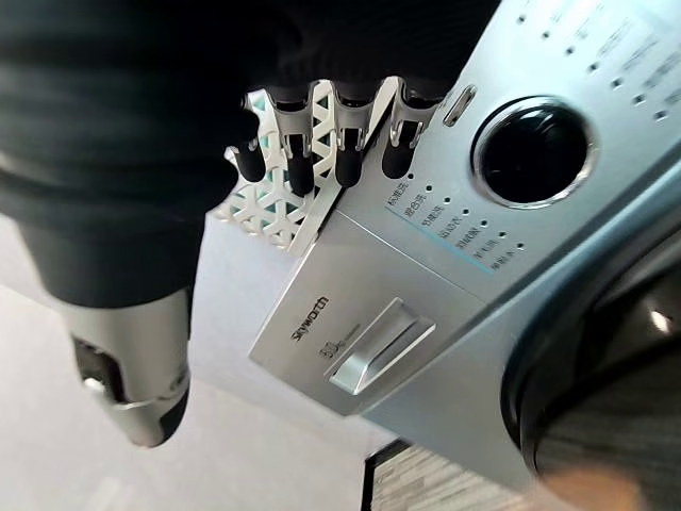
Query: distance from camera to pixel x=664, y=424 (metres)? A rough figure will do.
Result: 0.19 m.
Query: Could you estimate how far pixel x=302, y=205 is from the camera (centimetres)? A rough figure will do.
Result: 20 cm.
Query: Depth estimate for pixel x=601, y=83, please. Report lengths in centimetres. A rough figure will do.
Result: 14 cm.
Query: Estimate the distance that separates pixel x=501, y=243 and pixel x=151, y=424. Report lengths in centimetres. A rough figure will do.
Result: 19 cm.
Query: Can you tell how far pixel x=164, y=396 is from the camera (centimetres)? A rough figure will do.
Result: 8 cm.
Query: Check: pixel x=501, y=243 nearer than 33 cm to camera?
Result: Yes.
